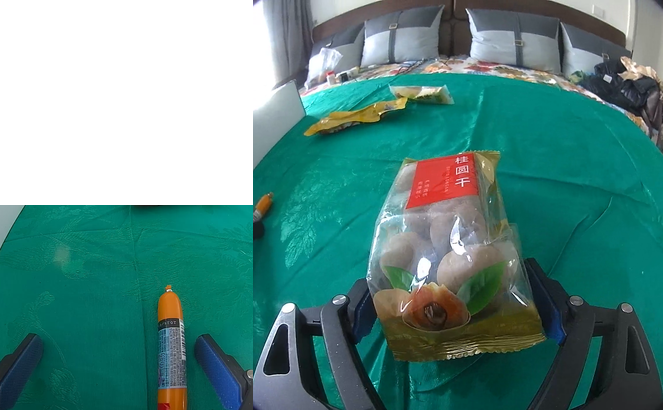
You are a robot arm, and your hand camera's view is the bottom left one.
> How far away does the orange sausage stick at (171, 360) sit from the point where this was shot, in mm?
97 mm
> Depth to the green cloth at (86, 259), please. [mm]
149 mm
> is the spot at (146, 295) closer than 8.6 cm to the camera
no
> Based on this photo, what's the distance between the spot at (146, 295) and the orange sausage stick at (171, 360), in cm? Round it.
5 cm
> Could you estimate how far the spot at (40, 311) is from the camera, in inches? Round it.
5 in
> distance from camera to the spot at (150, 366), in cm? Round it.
11 cm
